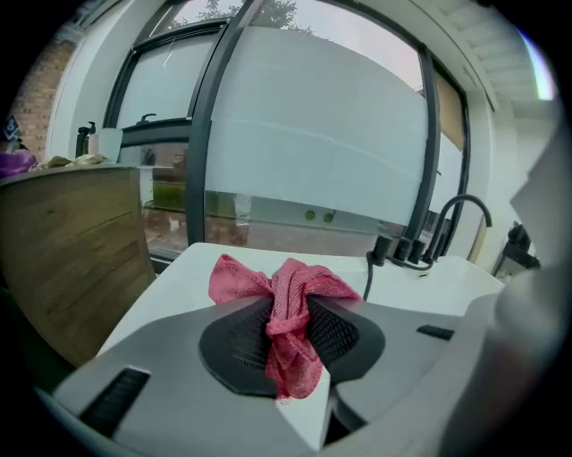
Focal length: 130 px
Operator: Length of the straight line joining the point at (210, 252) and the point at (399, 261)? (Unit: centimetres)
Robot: 52.0 centimetres.
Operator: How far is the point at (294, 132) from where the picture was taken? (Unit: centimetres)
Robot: 65.3 centimetres.
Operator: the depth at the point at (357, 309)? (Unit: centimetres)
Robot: 6.8 centimetres.
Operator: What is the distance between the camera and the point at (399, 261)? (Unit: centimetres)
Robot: 33.7 centimetres.
